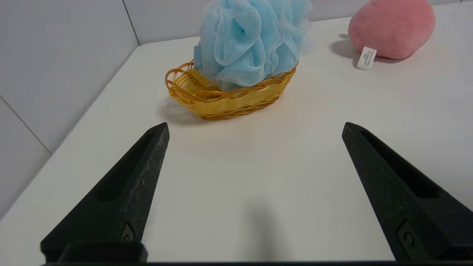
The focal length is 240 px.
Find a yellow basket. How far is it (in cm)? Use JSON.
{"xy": [215, 104], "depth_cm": 28.6}
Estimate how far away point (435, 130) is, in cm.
25.9
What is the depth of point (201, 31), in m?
0.265
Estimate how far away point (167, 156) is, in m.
0.277
